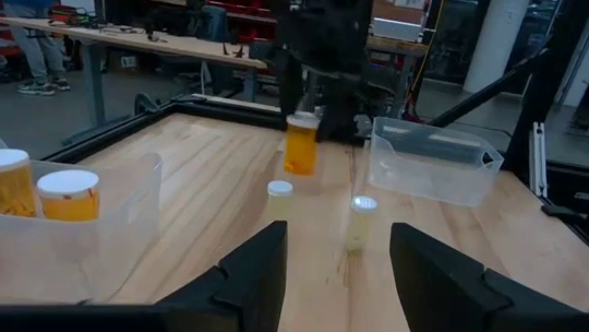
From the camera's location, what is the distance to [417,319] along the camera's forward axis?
0.084m

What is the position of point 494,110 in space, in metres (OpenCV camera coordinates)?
(2.289, -0.629, 3.930)

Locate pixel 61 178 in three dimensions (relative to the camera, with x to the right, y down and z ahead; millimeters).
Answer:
(-205, 11, 320)

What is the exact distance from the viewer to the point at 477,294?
0.202ft

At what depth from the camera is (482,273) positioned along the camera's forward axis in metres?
0.069

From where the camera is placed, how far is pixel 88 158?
521 millimetres

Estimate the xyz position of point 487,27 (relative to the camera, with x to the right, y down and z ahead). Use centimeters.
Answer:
(263.0, -188.2, 473.1)

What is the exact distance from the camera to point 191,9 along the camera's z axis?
10.769 ft

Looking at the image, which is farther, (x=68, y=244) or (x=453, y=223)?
(x=453, y=223)

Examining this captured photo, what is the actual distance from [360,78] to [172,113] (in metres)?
0.511

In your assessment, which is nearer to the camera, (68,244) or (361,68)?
(68,244)

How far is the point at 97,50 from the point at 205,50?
41.71 inches

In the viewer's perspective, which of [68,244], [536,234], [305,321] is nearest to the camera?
[68,244]

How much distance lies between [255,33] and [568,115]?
14.810 feet

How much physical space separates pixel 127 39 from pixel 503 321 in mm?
2707

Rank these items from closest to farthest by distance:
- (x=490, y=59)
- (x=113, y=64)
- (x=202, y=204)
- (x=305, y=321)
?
(x=305, y=321) < (x=202, y=204) < (x=113, y=64) < (x=490, y=59)

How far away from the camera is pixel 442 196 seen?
0.543 meters

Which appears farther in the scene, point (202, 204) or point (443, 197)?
point (443, 197)

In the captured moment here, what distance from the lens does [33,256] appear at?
0.261 metres

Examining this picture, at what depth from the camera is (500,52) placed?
4.746m

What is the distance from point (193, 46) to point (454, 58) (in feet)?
13.017

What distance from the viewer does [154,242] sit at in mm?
366

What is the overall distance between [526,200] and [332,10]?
0.475m
